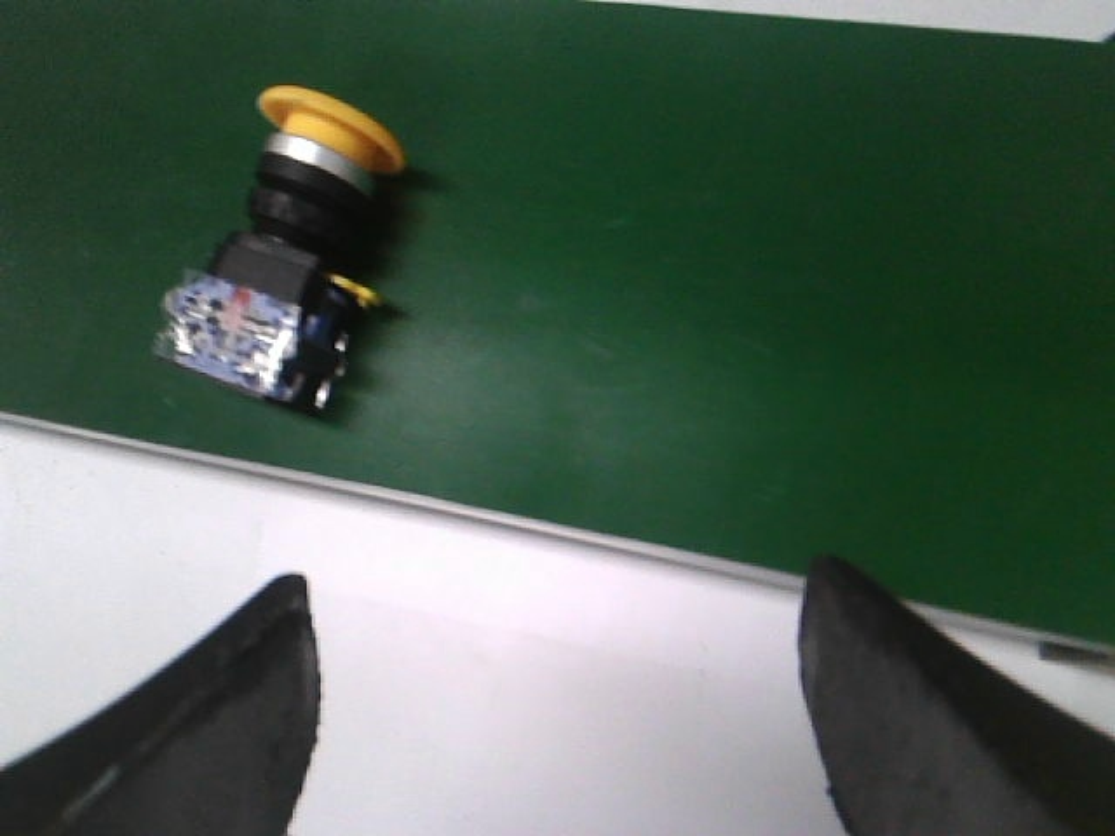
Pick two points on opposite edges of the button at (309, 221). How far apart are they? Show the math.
Real size ≈ 7.6 cm
Opposite edges: (233, 385), (360, 112)
Size in pixels = sqrt((360 - 233)^2 + (385 - 112)^2) = 301 px
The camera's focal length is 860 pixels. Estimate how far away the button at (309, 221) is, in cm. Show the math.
Depth = focal length * real size / size in pixels = 860 * 7.6 / 301 = 21.7 cm
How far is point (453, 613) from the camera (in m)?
0.289
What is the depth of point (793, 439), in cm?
21.5
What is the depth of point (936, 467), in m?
0.209
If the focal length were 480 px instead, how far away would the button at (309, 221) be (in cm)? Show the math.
Depth = focal length * real size / size in pixels = 480 * 7.6 / 301 = 12.1 cm
